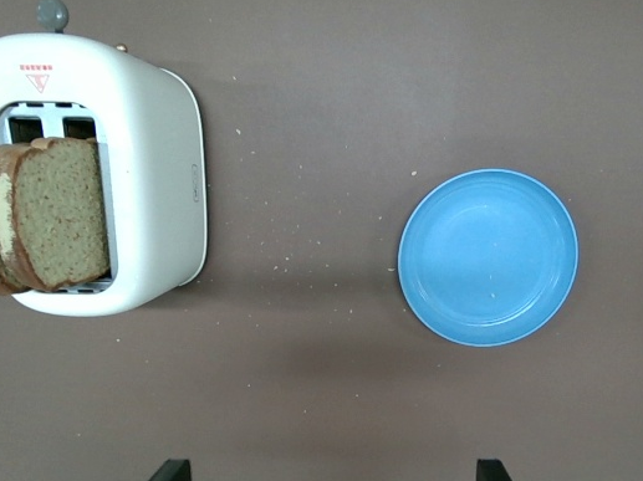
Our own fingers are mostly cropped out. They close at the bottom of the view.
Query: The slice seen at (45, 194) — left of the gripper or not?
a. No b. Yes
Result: b.
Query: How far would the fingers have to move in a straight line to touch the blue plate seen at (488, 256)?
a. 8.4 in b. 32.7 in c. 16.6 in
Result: c.
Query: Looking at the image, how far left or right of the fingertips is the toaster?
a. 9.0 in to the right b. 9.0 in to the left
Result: b.
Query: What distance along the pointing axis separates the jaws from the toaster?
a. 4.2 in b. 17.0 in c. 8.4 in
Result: c.
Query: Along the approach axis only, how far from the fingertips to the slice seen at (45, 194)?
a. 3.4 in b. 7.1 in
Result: b.
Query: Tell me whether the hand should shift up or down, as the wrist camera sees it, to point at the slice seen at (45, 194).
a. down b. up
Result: b.
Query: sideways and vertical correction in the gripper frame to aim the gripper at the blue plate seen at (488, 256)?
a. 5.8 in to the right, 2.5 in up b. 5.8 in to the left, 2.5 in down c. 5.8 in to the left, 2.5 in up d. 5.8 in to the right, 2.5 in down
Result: a.
